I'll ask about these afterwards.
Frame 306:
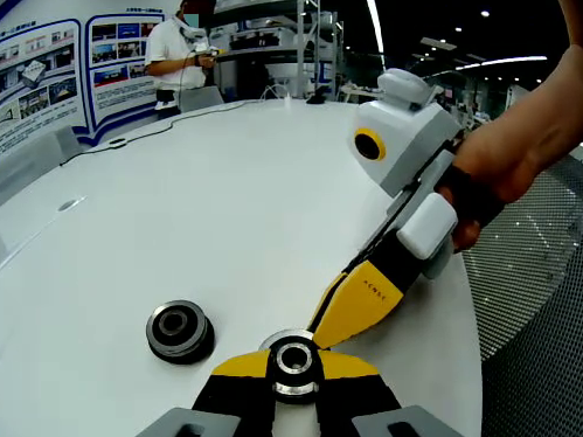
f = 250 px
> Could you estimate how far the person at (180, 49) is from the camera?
1131 millimeters from the camera.
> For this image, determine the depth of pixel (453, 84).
About 4680 millimeters.
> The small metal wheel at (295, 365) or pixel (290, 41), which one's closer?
Pretty sure it's the small metal wheel at (295, 365).
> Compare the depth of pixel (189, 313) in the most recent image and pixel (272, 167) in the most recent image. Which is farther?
Pixel (272, 167) in the most recent image lies farther out.
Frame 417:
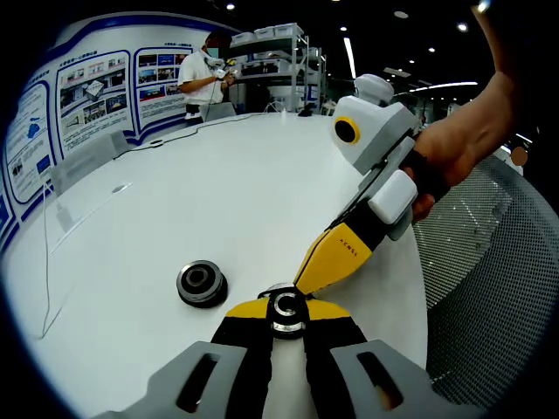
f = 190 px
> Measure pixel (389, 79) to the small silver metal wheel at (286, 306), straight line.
~7122 millimeters
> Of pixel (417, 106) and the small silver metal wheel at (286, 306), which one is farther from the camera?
Pixel (417, 106) sits farther back.
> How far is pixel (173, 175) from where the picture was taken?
Estimated at 361 millimeters.
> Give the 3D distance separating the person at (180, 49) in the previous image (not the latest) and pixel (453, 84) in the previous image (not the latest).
Approximately 6472 millimeters.
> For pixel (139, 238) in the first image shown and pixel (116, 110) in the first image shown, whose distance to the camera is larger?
Pixel (116, 110) in the first image shown, by depth.
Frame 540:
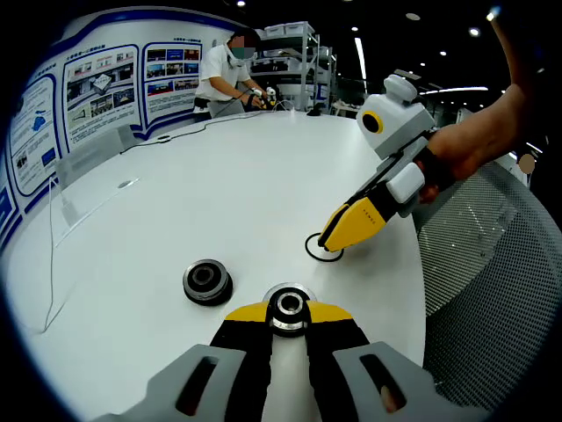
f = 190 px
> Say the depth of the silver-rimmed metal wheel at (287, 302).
Depth: 128 millimeters.
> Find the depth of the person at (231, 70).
It's 1142 millimeters away.
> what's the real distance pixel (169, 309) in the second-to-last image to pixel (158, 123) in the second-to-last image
~2536 millimeters
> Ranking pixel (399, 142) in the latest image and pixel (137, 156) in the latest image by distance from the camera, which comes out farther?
Pixel (137, 156) in the latest image lies farther out.
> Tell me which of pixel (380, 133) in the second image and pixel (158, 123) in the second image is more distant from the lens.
Pixel (158, 123) in the second image is farther.
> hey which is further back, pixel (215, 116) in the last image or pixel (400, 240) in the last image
That's pixel (215, 116) in the last image.
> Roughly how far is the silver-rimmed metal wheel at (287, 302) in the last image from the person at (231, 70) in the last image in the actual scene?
approx 1677 millimeters
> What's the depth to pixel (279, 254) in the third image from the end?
217 millimeters or so.
